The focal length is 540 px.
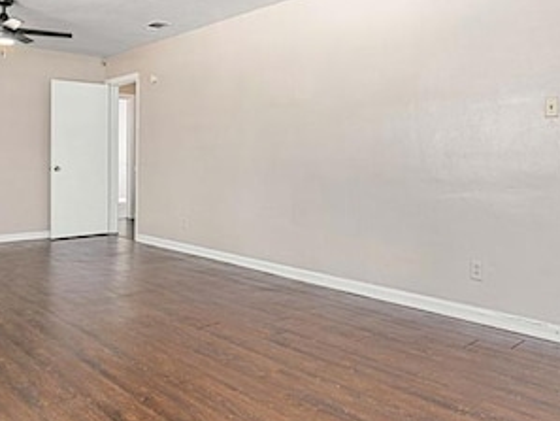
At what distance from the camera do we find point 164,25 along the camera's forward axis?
5816mm

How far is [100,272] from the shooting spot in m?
5.30

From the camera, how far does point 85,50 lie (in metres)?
7.19

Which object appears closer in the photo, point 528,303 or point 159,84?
point 528,303

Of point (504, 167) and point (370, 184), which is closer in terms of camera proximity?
point (504, 167)

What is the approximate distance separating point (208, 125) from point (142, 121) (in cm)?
146

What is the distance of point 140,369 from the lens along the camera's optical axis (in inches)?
118

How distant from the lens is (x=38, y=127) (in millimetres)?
7203

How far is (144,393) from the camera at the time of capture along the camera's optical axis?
8.83 ft

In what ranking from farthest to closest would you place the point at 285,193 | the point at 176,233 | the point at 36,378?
1. the point at 176,233
2. the point at 285,193
3. the point at 36,378

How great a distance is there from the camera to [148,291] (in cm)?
462

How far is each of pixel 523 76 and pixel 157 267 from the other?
382cm

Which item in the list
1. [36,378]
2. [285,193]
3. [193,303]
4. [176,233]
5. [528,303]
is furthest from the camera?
[176,233]

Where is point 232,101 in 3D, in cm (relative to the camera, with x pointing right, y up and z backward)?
(-51, 118, -563)

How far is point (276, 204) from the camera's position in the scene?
5.27m

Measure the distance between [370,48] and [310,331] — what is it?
2.26 meters

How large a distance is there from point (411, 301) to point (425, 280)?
0.66 feet

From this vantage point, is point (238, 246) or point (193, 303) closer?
point (193, 303)

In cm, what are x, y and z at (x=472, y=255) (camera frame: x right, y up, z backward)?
(132, -29, -382)

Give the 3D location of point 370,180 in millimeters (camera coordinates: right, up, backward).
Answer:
(732, 264, -4412)

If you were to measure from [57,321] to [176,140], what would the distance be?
3.17 metres

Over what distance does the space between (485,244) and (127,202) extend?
305 inches

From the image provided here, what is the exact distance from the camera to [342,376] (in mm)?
2927
